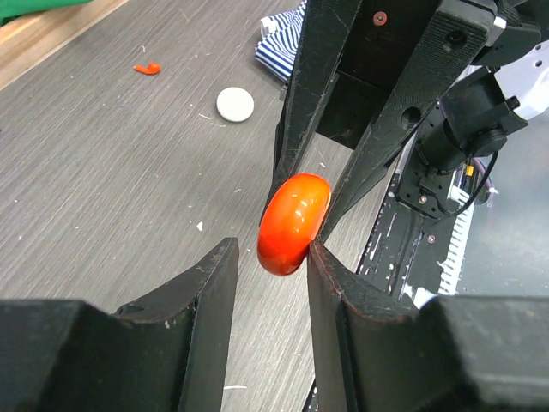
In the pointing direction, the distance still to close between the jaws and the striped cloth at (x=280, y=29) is forty-three centimetres.
